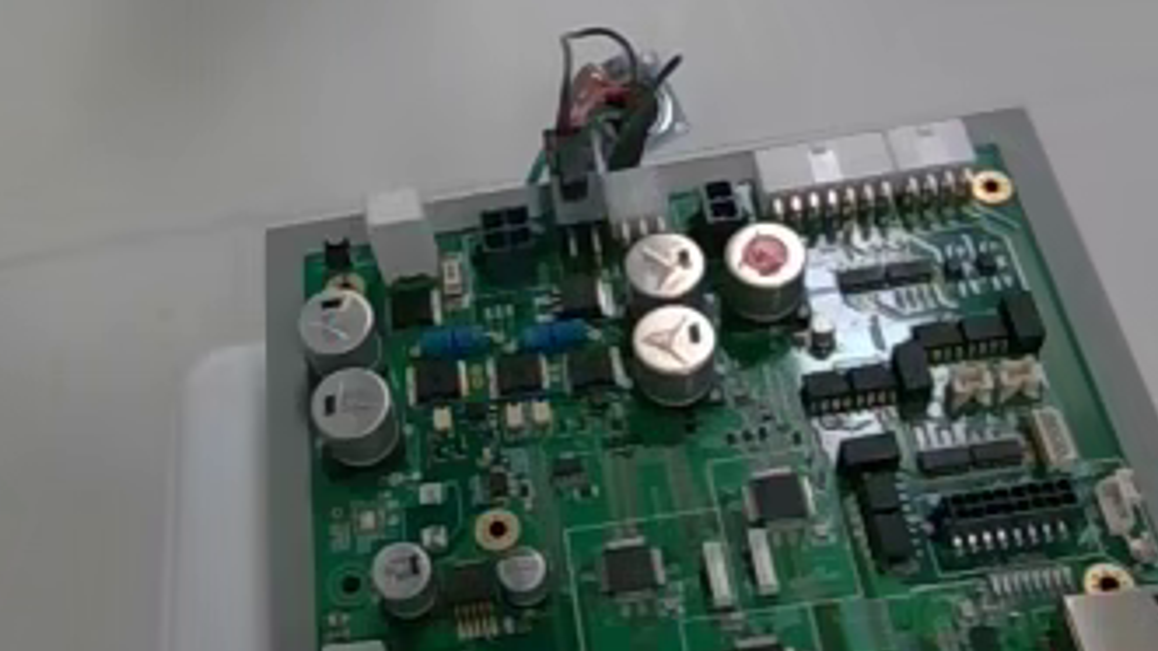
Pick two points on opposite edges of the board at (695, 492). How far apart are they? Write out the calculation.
Physical span ≈ 17.2 cm
Endpoints: (311, 548), (1115, 431)
Apparent span = √((1115 - 311)² + (548 - 431)²) = 812 px
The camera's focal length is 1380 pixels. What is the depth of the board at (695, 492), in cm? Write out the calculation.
Distance from the camera = focal length · physical span / apparent span = 1380 · 17.2 / 812 = 29.2 cm
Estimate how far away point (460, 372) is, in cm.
32.0
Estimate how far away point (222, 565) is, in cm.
33.8
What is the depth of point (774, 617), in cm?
27.8
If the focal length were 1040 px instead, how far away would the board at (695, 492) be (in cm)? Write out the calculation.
Distance from the camera = focal length · physical span / apparent span = 1040 · 17.2 / 812 = 22.0 cm
